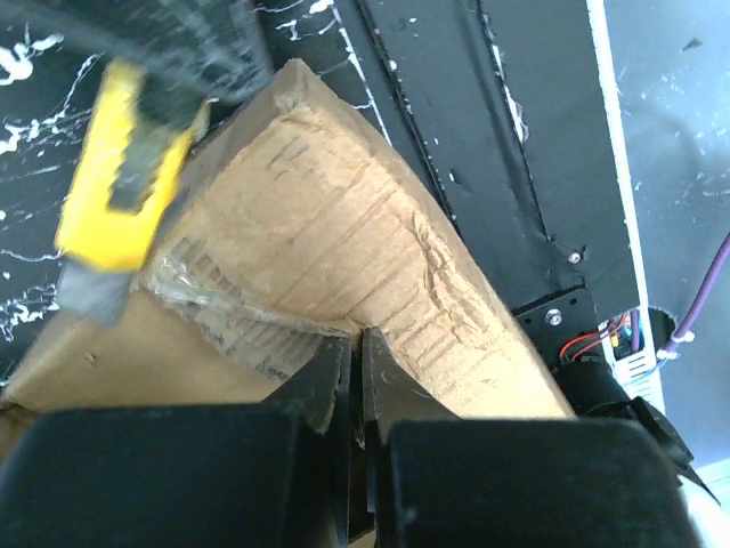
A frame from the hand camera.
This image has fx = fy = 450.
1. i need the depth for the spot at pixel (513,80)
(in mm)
279
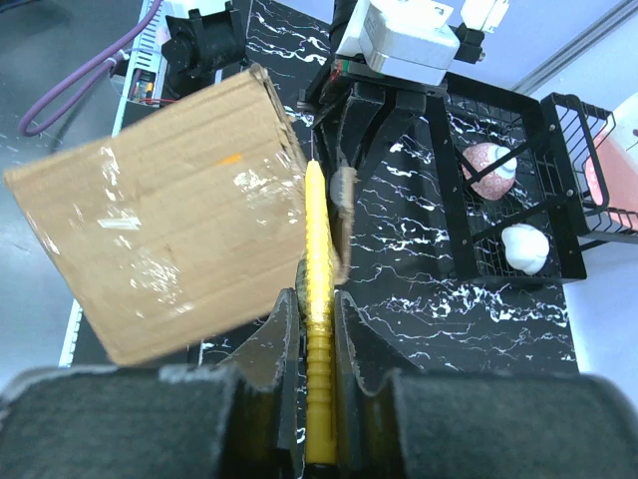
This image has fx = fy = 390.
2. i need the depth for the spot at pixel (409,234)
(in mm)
671
